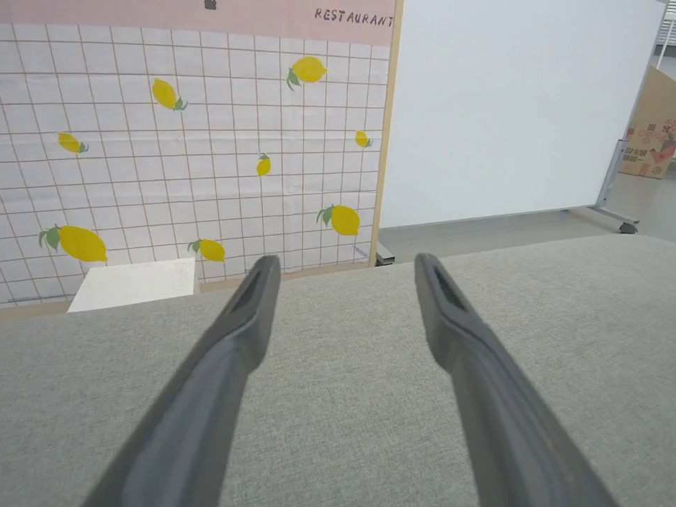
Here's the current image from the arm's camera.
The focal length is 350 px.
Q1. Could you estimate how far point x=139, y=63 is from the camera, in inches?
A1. 23.5 inches

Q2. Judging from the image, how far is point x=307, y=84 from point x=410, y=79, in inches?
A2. 14.9 inches

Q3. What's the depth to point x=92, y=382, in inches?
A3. 9.1 inches

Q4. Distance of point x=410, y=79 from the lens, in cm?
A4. 94.5 centimeters

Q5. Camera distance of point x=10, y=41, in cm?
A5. 51.8 centimeters

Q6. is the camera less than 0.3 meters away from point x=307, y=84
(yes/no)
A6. No

